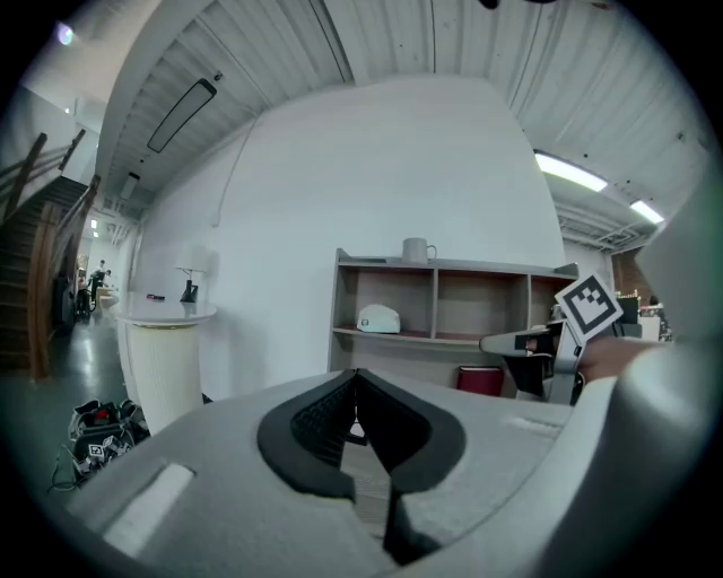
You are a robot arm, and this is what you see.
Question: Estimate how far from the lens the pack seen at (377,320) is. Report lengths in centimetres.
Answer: 51.1

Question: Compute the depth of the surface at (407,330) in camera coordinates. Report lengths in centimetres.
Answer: 59.8

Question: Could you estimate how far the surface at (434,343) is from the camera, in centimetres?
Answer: 58.0

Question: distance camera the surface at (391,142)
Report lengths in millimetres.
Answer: 704

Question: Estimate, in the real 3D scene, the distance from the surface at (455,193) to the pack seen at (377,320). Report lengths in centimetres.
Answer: 61.3

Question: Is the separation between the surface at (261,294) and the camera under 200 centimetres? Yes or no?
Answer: yes

